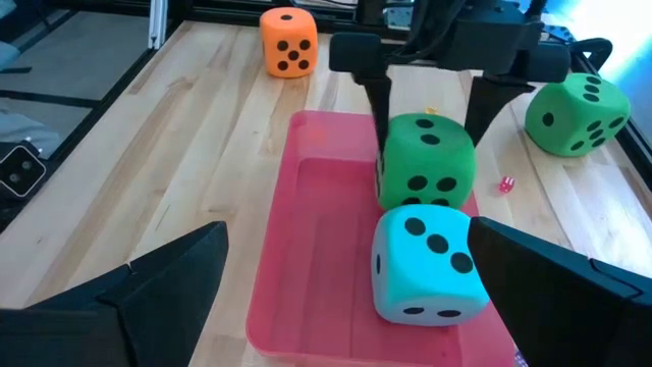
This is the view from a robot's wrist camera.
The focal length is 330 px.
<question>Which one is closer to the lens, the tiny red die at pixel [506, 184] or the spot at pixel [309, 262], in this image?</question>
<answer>Pretty sure it's the spot at pixel [309, 262].</answer>
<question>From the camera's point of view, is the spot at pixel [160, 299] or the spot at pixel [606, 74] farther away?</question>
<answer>The farther one is the spot at pixel [606, 74].</answer>
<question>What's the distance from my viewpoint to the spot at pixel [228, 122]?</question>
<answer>It's 45.7 cm away.</answer>
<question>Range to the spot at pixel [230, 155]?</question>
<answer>41.7 cm, roughly.</answer>
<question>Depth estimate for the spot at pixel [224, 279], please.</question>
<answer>About 31.4 cm.</answer>
